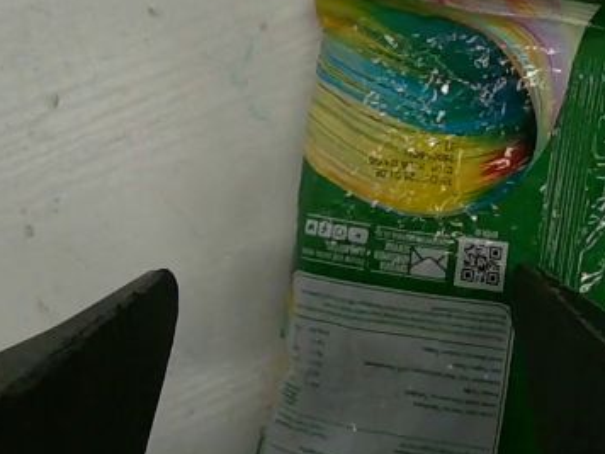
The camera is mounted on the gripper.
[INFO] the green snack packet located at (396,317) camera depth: 16 cm
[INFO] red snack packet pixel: no red snack packet in this image
